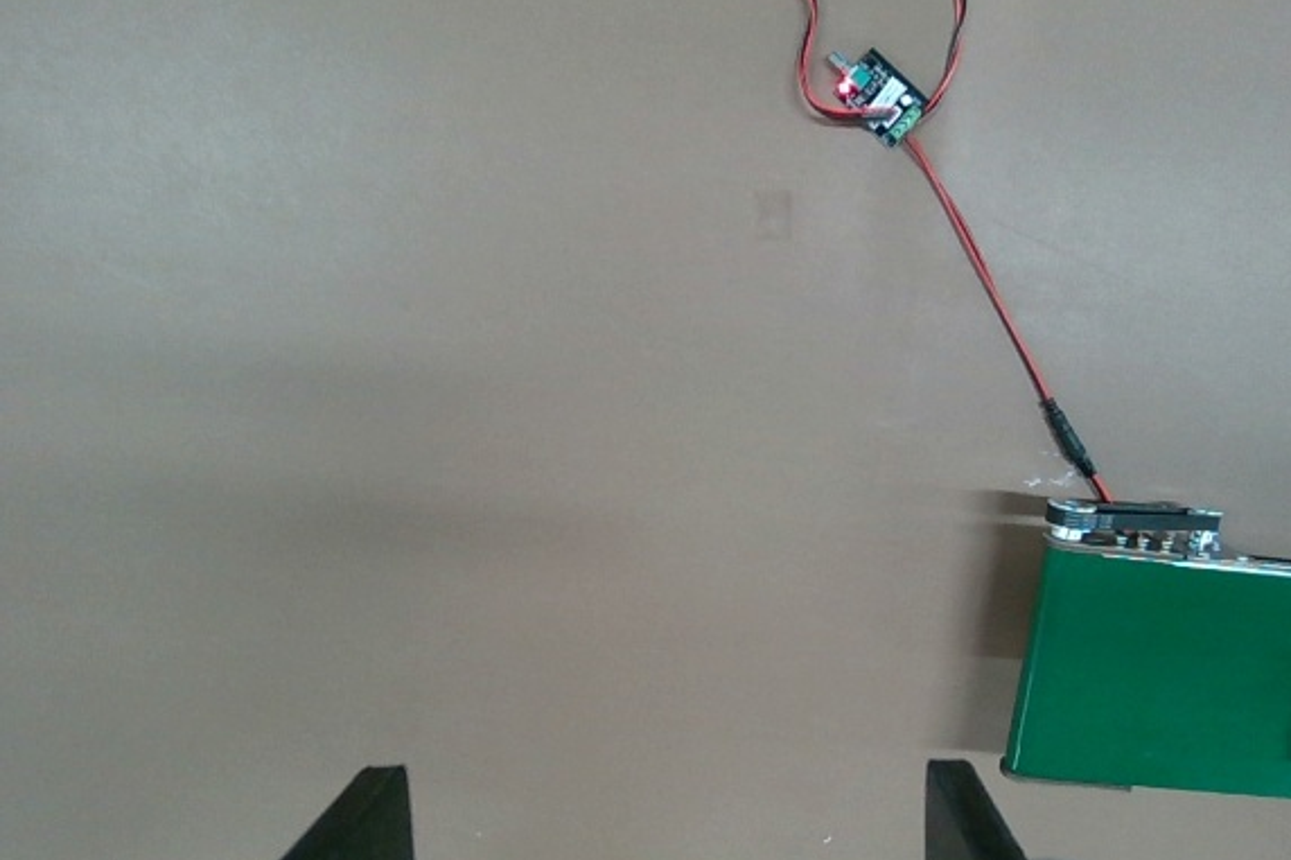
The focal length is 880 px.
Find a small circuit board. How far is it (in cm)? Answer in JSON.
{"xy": [870, 82], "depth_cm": 52.3}
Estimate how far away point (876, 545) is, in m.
0.588
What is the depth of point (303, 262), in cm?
54.1
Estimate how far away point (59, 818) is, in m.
0.607
